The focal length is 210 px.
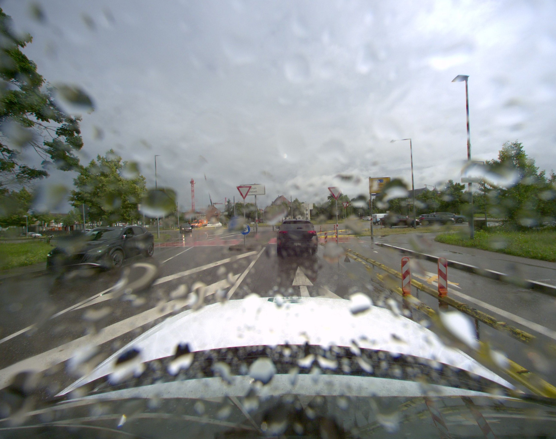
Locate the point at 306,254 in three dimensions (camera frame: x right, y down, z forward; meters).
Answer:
(1.00, 1.47, 8.53)

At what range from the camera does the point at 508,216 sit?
1362 cm

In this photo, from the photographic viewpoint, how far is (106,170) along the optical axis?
102 ft

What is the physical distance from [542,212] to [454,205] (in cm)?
4832

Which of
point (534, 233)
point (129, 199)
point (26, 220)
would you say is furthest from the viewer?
point (26, 220)

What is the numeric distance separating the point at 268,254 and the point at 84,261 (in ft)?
21.4

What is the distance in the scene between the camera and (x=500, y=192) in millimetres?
13616

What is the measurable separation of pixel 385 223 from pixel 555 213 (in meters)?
14.7

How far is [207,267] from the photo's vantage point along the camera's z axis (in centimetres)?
696

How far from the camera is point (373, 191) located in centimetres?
1514

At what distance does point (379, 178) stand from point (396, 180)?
1118 millimetres

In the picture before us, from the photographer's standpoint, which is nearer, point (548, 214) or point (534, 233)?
point (534, 233)

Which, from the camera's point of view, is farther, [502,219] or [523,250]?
[502,219]

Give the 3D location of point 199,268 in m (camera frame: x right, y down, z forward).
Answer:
(-2.74, 1.64, 6.95)

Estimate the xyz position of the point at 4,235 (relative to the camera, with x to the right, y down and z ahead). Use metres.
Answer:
(-12.38, 0.76, 9.29)

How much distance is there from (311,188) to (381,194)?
6958 mm

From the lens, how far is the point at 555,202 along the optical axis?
485 inches

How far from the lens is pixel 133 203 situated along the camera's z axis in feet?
87.7

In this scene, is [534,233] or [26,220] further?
[26,220]

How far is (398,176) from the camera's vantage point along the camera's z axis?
1461 centimetres

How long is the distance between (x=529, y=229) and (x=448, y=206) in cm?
5375

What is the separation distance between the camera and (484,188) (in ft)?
46.2

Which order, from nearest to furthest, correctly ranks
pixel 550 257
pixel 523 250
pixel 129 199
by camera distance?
pixel 550 257, pixel 523 250, pixel 129 199
